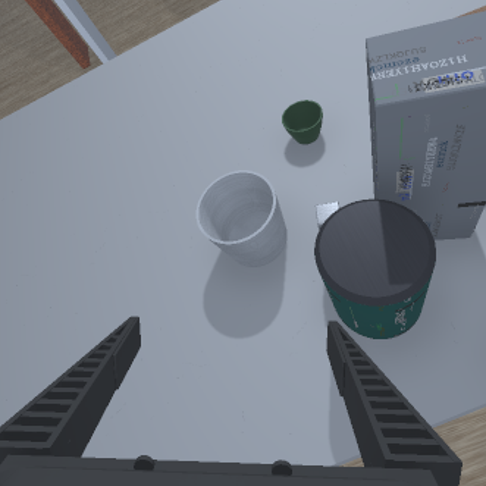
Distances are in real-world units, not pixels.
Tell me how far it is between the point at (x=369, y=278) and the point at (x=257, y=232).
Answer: About 11 centimeters.
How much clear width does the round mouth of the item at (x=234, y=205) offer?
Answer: About 7 centimeters.
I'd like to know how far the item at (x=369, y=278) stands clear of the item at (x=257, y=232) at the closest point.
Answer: About 6 centimeters.
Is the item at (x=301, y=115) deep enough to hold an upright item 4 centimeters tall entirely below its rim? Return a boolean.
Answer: False
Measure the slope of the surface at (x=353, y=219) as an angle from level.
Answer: About 0°.
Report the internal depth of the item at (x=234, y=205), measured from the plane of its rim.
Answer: About 7 centimeters.
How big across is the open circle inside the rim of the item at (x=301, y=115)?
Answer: About 4 centimeters.
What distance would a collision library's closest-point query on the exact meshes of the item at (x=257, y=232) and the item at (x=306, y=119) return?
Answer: About 8 centimeters.
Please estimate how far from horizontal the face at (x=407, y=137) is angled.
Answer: About 90°.
